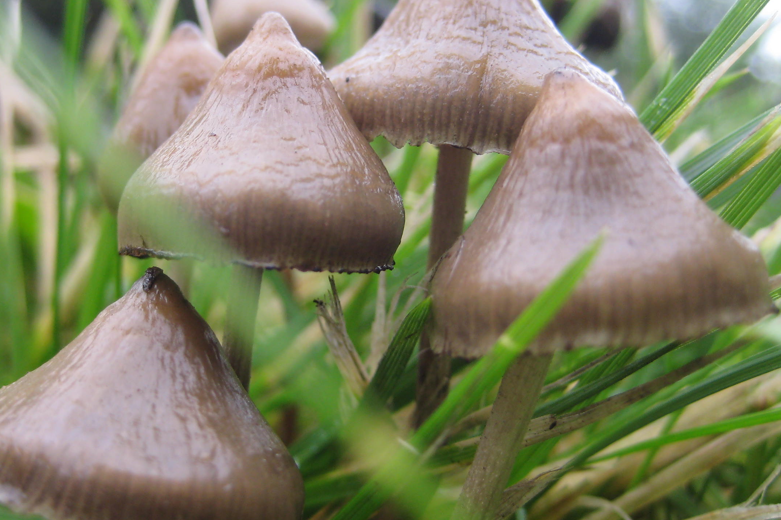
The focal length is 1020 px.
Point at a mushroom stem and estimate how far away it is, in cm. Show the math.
Location: (438, 247)
Edges: (418, 426), (453, 147)
Size in pixels = √((453 - 418)² + (426 - 147)²) = 281 px
Physical size ≈ 2.7 cm
Distance from the camera = focal length × physical size / size in pixels = 1020 × 2.7 / 281 = 9.8 cm
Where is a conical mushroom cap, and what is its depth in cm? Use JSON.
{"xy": [137, 439], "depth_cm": 7.3}
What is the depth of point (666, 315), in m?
0.068
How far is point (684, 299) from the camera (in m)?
0.068
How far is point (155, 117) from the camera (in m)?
0.108
